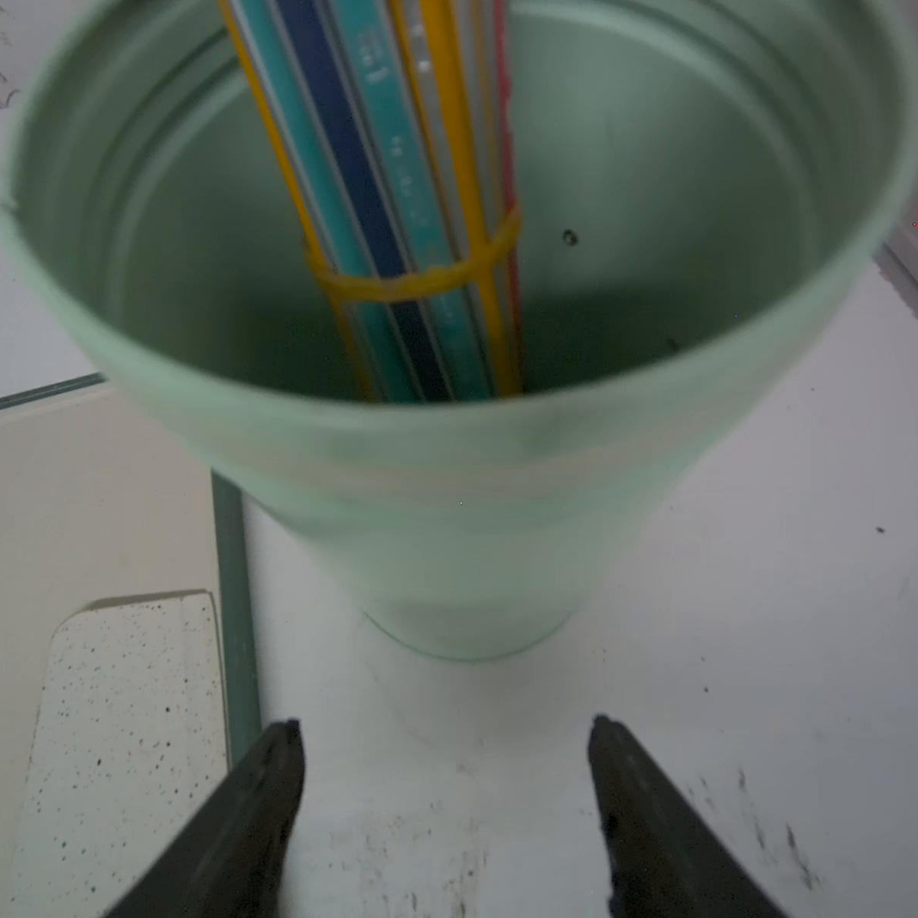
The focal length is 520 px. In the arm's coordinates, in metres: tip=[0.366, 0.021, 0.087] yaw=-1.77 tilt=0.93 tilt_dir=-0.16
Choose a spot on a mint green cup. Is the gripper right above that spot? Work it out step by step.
Mint green cup: at (719, 131)
Spot straight below the gripper: (445, 745)
Offset right in the picture ~ 0.052 m
Offset up in the picture ~ 0.091 m
Picture right, in the arm's axes = (cos(yaw), sin(yaw)) = (cos(-1.77), sin(-1.77)) = (-0.198, -0.980)
Picture up, in the arm's axes = (-sin(yaw), cos(yaw)) = (0.980, -0.198)
Move = offset right * picture right + offset up * picture up = 0.052 * (-0.198, -0.980) + 0.091 * (0.980, -0.198) = (0.079, -0.069) m
Target = tip + move = (0.366, 0.021) + (0.079, -0.069) = (0.445, -0.048) m
Distance to move = sqrt(0.079**2 + (-0.069)**2) = 0.105 m
Lined up (within 0.02 m)? 0.105 >= 0.02, so no
